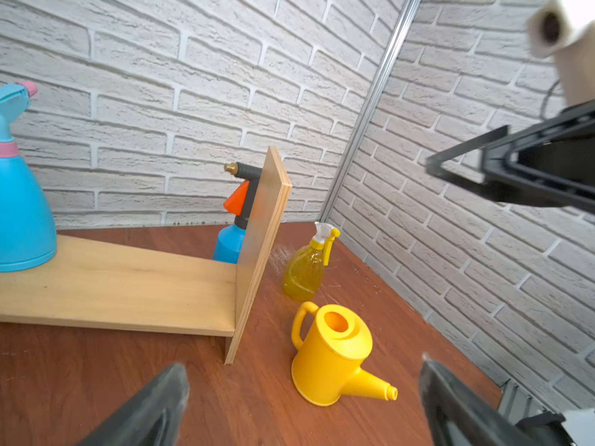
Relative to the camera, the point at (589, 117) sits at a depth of 13.1 cm.
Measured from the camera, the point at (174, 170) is 61.3 cm away.
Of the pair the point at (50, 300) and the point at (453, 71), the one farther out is the point at (453, 71).
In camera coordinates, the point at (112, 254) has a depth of 40.4 cm.
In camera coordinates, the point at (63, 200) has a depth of 52.1 cm.
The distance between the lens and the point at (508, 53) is 58.1 cm.
